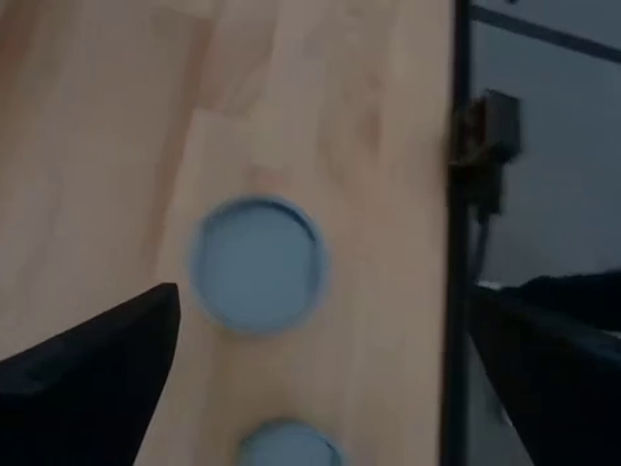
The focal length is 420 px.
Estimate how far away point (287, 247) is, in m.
0.20
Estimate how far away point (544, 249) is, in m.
1.33
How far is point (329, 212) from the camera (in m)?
0.30
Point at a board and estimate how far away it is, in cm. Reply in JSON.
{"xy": [155, 108], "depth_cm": 29.1}
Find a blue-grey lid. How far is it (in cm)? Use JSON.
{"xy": [259, 253], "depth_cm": 20.1}
